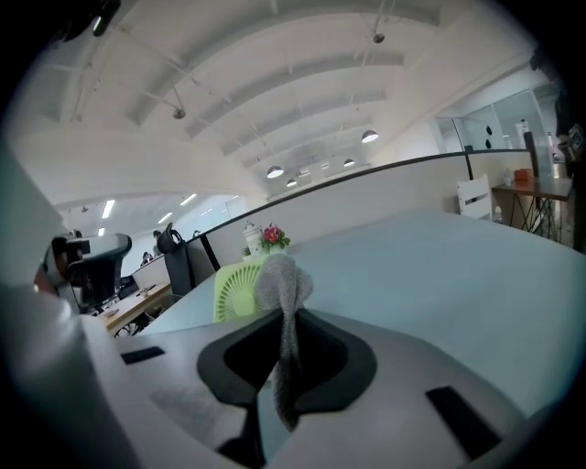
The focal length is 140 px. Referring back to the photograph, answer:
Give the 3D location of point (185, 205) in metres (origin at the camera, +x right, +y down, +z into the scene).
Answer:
(-4.082, -1.244, 4.378)

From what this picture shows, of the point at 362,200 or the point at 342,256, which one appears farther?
the point at 362,200

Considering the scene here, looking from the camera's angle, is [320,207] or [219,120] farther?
[219,120]

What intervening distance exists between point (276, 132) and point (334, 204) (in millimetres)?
4227

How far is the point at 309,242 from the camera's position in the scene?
667 millimetres

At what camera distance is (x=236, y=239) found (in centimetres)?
78.5

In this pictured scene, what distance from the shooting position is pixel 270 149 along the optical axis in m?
4.310

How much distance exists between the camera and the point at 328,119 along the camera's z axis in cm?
348.7

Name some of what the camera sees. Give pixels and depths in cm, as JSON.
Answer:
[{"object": "fan", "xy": [236, 289], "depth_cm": 18.8}, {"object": "grey cloth", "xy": [282, 286], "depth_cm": 10.5}]

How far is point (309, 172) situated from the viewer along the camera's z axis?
5710 millimetres

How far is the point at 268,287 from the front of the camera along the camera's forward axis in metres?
0.109

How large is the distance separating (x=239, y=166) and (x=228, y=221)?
4.717m

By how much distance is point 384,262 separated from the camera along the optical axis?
11.38 inches

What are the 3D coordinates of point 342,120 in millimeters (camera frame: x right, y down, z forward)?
(1649, -3942, 3639)

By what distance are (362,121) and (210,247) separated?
5967 millimetres

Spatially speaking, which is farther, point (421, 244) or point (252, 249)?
point (252, 249)

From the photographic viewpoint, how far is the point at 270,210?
711 mm

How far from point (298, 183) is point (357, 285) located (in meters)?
6.225
